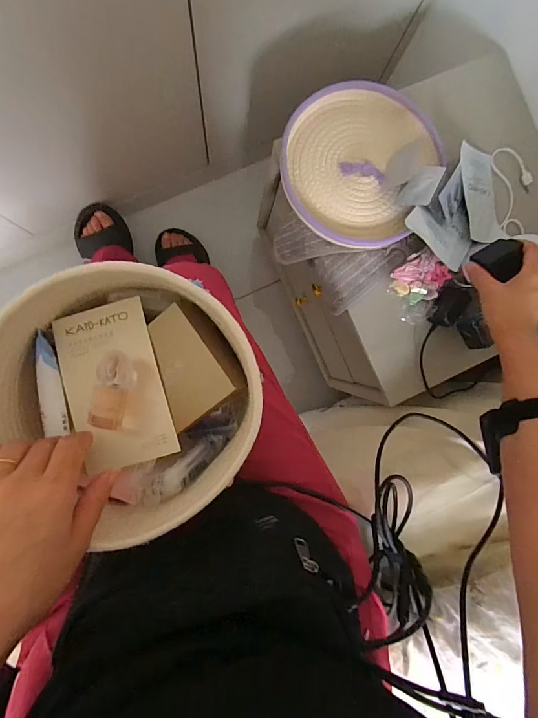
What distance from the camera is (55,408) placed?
1.047 ft

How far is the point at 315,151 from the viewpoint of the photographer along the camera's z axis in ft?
1.645

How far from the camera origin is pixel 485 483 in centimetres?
42.9

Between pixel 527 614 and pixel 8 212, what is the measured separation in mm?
925

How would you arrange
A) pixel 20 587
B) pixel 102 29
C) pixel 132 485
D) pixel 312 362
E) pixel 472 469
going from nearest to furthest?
pixel 20 587, pixel 132 485, pixel 472 469, pixel 102 29, pixel 312 362

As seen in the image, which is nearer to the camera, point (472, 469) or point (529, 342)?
point (529, 342)

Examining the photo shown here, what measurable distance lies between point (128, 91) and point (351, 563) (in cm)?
82.1

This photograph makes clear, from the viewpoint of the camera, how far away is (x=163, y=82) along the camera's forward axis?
2.239ft

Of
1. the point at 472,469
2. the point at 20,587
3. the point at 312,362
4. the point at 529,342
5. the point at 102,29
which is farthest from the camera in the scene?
the point at 312,362

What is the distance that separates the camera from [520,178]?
0.550 m

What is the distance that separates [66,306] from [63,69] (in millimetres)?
539

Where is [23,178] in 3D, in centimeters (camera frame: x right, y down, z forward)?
(-45.8, -33.7, 70.2)

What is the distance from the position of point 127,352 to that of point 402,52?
77.8cm

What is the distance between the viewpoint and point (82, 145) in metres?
0.715

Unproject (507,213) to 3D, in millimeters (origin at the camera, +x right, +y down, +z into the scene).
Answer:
(349, -214, 551)

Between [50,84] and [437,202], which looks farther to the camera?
[50,84]

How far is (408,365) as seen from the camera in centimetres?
53.5

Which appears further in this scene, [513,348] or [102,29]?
[102,29]

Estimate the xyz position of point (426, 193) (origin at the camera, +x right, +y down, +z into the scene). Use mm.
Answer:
(201, -212, 481)

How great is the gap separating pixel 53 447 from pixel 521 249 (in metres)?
0.532

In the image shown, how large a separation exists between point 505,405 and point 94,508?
379 millimetres

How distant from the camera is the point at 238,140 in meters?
0.765

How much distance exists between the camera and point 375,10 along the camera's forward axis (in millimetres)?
604
